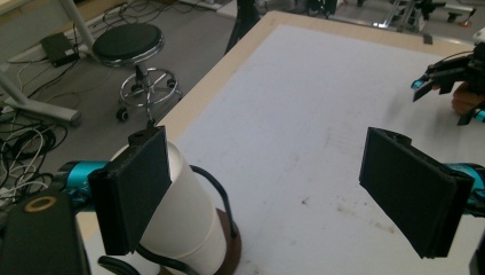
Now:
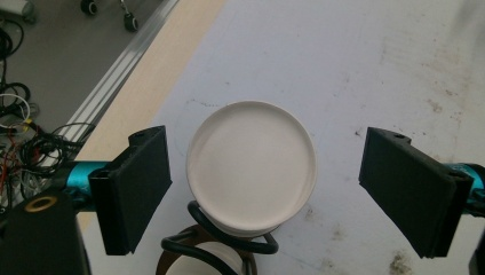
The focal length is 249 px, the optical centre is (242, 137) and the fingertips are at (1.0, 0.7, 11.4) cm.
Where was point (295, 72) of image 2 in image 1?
[254, 153]
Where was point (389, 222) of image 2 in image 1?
out of view
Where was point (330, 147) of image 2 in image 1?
[278, 213]
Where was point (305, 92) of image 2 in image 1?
[261, 168]
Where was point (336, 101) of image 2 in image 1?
[287, 175]
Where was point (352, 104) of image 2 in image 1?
[300, 178]
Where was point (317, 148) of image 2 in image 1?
[267, 214]
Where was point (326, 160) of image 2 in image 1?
[275, 225]
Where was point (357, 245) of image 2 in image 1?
out of view
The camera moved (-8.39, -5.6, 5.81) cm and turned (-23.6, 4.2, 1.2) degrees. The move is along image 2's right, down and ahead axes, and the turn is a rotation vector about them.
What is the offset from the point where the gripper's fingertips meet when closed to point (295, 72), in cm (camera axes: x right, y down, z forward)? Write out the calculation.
In image 1: (254, 153)
Lens distortion: small
Without the rotation = (254, 153) rotated by (23.6, -4.2, -1.2) degrees = (235, 47)
Shift in x = 235 - 295 = -60 px
Pixels from centre = 235 - 242 = -7 px
Depth = (focal length * move right - pixels from centre * move ahead) / shift = (249 * (-8.39) - (-7) * 5.81) / (-60) = (-2089.11 - (-40.67)) / (-60) = -2048.44 / (-60) = 34.1 cm
Right of the camera = (x - centre x) * depth / focal length = (295 - 242) * 34.1 / 249 = 7.3 cm
Down from the camera = (y - centre y) * depth / focal length = (72 - 137) * 34.1 / 249 = -8.9 cm
Offset = (right, down, depth) - fingertips = (7.3, -8.9, 34.1) - (1.0, 0.7, 11.4) = (6.3, -9.6, 22.7) cm
Would closing now pinch that exact spot? no
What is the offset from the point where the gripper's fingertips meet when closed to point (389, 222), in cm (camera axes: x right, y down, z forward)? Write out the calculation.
In image 1: out of view, so can't triangulate
Depth by eye ~ 28.7 cm
Right of the camera ~ 17.1 cm
Down from the camera ~ 9.9 cm
Offset = (right, down, depth) - fingertips = (17.1, 9.9, 28.7) - (1.0, 0.7, 11.4) = (16.1, 9.2, 17.3) cm
Would closing now pinch that exact spot? no
